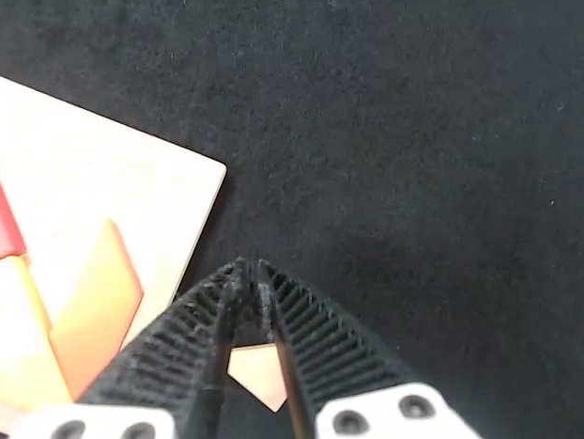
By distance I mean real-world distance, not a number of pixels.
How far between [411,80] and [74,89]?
150 millimetres

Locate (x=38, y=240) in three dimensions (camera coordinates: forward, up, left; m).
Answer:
(0.162, -0.008, 0.097)

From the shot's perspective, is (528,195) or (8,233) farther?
(528,195)

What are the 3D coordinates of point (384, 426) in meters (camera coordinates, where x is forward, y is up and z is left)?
(0.074, -0.036, -0.016)

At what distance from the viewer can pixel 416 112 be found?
0.654ft

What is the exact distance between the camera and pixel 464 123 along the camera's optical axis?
20.2 centimetres

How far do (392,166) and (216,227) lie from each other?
0.083m

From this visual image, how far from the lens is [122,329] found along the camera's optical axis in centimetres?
16.1

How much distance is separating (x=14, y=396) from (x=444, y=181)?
19.3 centimetres

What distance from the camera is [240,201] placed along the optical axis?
7.12 inches

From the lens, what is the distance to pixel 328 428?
0.074 meters

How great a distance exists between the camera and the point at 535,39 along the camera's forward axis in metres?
0.215

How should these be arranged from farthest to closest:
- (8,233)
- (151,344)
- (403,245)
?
(403,245) → (8,233) → (151,344)

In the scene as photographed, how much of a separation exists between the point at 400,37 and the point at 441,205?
0.083m

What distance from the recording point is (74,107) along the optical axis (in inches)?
6.84

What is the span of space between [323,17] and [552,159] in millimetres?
128

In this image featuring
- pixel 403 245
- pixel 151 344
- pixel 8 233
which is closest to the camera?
pixel 151 344

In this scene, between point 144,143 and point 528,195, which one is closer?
point 144,143

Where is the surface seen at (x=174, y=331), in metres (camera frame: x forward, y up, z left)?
(0.098, -0.026, 0.027)

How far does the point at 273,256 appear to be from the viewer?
0.179 meters

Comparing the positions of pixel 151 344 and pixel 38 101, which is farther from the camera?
pixel 38 101

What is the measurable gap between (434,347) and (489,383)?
1.12 inches

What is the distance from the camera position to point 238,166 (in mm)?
183
